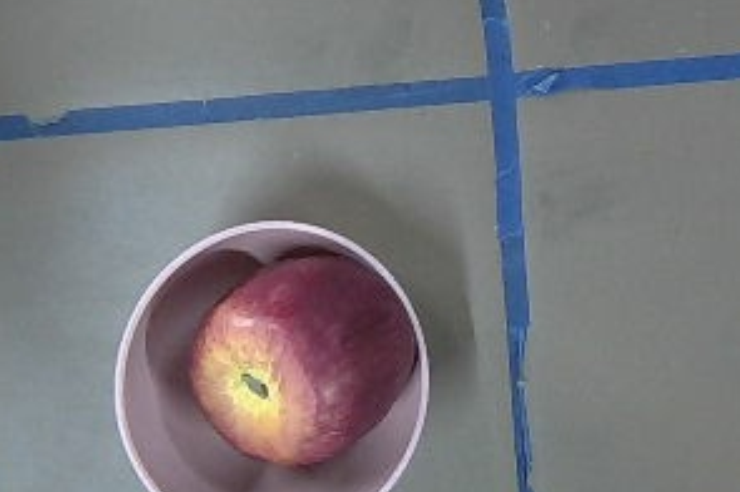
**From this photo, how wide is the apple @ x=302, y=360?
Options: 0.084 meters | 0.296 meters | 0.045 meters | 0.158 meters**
0.084 meters

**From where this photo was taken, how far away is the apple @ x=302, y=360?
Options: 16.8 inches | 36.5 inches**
16.8 inches

